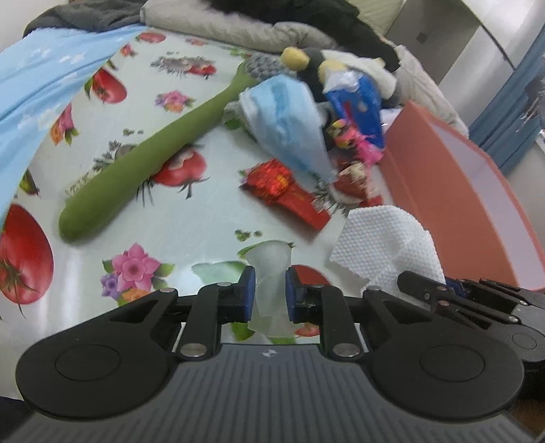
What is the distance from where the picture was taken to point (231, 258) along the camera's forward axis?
0.727ft

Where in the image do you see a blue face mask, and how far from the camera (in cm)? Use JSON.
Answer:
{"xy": [291, 123], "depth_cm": 28.1}

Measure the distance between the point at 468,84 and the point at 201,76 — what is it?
229.5 cm

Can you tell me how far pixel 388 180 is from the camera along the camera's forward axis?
387 mm

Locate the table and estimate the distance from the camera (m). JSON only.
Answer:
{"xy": [201, 231], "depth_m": 0.227}

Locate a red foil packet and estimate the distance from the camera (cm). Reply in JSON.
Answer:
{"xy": [285, 189], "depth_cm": 27.6}

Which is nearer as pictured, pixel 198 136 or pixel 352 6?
pixel 198 136

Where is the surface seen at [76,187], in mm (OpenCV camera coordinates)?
(-169, -28, 175)

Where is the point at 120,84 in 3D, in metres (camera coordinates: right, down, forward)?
(-0.221, -0.197, 0.290)

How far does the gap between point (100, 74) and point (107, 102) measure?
5.1 cm

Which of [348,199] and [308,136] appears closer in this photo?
[308,136]

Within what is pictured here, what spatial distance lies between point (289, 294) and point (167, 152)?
200 mm

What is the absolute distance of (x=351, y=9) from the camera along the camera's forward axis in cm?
72.7

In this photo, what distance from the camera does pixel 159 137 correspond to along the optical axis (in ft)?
0.784

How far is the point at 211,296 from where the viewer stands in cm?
9.4

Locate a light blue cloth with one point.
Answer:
(39,92)

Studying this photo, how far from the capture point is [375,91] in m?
0.338

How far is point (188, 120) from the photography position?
272mm

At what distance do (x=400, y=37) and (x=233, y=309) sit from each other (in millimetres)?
2445

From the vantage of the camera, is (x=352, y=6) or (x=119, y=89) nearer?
(x=119, y=89)

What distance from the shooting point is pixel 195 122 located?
27.8cm

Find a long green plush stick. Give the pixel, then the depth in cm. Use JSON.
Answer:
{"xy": [150, 161], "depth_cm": 22.5}
